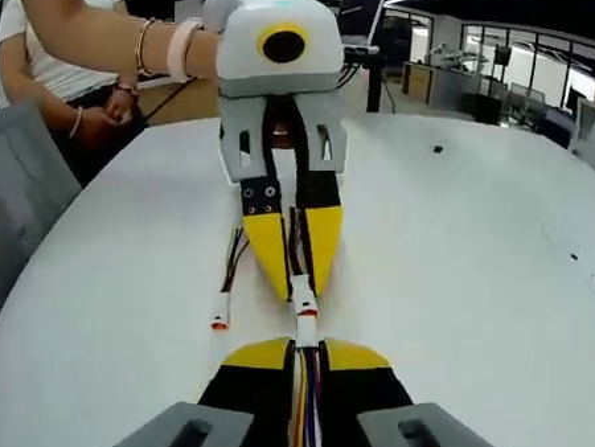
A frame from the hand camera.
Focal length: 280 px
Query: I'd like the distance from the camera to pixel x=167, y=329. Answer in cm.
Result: 15.6 centimetres
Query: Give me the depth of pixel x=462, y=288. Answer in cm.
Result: 18.1 centimetres
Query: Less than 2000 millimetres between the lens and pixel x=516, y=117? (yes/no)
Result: no
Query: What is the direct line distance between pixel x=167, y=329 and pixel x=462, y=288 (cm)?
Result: 21.0 centimetres
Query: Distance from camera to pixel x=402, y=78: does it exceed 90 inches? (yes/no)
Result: yes
